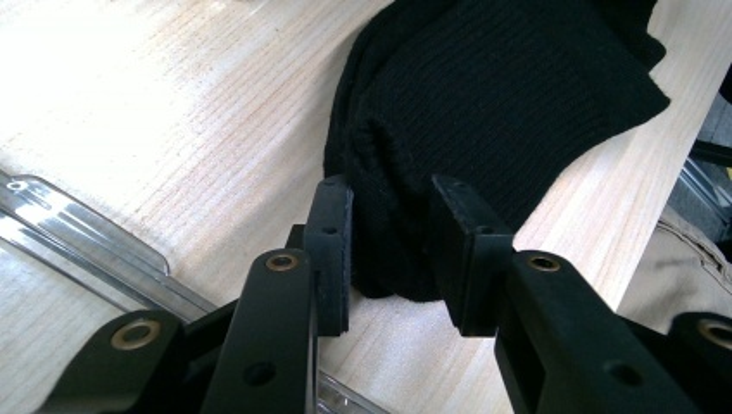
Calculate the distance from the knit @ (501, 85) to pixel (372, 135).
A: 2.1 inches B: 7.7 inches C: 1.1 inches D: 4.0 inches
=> A
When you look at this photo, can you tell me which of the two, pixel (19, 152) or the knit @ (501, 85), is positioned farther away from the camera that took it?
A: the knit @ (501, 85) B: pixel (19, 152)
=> A
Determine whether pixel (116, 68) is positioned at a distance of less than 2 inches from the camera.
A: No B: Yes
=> A
